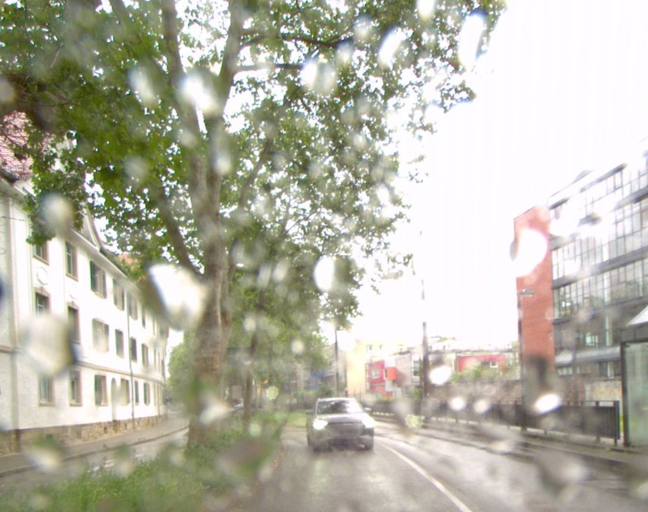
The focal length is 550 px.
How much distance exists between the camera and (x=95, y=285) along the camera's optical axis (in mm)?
29845

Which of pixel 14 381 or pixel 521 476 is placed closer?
pixel 521 476

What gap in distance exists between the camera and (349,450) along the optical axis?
48.5ft

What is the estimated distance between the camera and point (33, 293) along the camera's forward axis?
73.9 ft

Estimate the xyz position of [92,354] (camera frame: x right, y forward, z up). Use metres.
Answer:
(-11.79, 28.24, -5.05)

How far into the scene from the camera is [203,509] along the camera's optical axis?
673 centimetres

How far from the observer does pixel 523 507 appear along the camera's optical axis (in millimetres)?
7118

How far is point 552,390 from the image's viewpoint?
32.0 m

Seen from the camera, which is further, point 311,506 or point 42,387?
point 42,387

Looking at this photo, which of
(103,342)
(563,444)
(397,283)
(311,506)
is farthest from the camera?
(103,342)

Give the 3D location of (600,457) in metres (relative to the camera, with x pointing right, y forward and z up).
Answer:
(6.02, 10.83, -4.25)

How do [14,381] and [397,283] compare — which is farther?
[14,381]

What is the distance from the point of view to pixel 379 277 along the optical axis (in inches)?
748

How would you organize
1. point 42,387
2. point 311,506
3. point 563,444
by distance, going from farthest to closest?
point 42,387, point 563,444, point 311,506

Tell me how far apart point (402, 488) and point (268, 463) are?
435cm

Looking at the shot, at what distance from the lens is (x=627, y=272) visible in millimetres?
37603

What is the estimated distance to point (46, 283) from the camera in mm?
23721

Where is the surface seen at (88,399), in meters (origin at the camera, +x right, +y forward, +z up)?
(-11.59, 26.72, -7.04)

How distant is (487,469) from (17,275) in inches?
736

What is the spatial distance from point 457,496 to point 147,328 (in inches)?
1500

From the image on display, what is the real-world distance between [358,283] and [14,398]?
13.2 m

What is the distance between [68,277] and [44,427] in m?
7.25

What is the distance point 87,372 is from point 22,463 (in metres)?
10.3
